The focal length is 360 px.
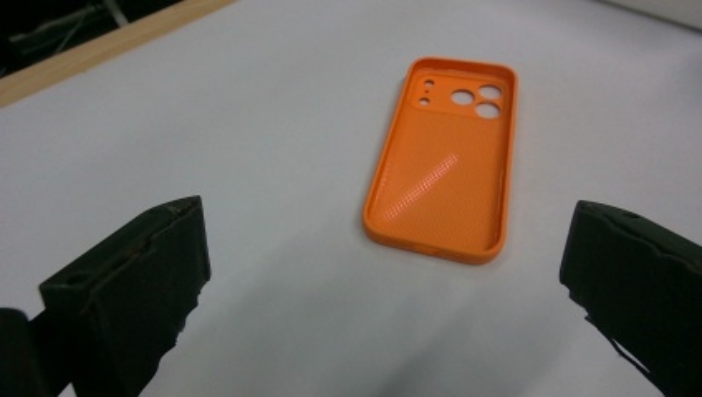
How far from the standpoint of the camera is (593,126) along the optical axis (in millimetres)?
232

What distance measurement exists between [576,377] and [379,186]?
0.131 m

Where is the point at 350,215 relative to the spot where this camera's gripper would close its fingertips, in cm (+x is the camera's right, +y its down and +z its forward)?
(-1.0, 0.2, 9.4)

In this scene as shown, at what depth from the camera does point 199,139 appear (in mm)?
255

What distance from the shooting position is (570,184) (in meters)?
0.208

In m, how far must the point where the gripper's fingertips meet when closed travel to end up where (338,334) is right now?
0.082

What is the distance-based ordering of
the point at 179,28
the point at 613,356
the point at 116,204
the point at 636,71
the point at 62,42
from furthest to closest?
the point at 62,42 > the point at 179,28 > the point at 636,71 > the point at 116,204 > the point at 613,356

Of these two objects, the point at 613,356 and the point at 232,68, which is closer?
the point at 613,356

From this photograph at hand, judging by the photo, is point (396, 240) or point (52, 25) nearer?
point (396, 240)

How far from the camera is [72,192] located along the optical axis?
23.5 centimetres

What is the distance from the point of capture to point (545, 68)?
0.882 ft

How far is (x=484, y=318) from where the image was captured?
169 millimetres

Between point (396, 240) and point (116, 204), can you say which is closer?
point (396, 240)

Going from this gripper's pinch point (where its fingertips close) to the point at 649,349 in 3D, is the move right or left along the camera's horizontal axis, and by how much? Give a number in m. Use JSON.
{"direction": "right", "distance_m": 0.044}

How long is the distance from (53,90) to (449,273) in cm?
35.4

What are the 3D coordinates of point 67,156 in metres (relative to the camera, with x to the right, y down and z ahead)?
(-0.204, -0.031, 0.256)

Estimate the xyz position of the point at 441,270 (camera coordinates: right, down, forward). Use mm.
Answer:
(46, 37, 184)

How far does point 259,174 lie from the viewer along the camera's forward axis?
0.231 meters

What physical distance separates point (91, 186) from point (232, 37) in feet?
0.594

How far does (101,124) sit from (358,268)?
232 mm

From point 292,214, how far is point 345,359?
86 mm

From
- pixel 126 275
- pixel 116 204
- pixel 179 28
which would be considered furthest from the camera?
pixel 179 28

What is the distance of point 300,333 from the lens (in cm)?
17.2

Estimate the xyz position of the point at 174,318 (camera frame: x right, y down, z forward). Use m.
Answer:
(-0.037, 0.025, 0.075)

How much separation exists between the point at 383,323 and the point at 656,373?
11.9cm

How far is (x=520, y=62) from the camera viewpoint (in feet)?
0.904

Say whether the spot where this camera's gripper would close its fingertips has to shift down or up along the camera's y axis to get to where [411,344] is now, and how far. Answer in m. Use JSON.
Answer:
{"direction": "down", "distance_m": 0.060}
